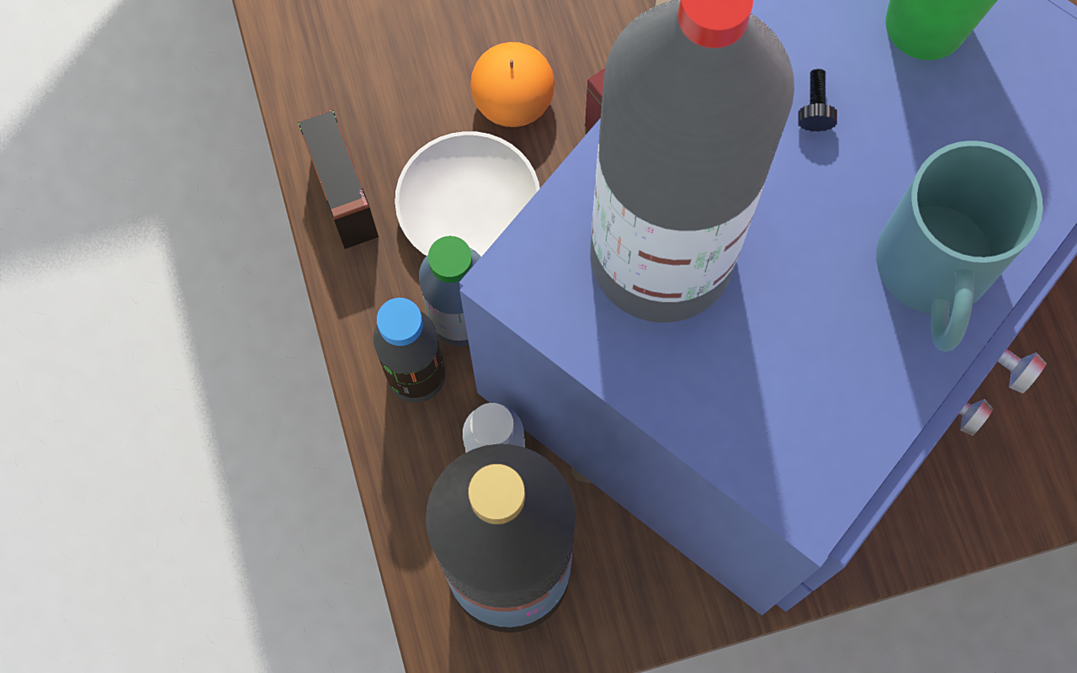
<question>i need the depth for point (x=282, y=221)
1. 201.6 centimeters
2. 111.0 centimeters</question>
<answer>1</answer>
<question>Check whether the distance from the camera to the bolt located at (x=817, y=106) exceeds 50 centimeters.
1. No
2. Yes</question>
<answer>2</answer>
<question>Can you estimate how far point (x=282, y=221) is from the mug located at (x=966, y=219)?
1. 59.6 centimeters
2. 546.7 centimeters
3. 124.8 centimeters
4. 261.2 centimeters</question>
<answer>3</answer>
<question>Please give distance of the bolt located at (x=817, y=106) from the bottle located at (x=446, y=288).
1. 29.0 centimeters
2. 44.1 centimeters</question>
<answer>1</answer>
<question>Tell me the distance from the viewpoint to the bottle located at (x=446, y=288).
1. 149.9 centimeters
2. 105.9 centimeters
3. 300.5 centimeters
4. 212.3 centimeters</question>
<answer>2</answer>
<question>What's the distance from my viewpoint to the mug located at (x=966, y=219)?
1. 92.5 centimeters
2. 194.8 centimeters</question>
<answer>1</answer>
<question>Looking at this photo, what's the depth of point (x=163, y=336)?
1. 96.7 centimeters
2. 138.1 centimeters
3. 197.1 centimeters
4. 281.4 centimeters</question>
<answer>3</answer>
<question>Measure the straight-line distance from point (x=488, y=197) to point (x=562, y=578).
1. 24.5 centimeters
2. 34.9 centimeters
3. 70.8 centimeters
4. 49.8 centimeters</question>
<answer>2</answer>
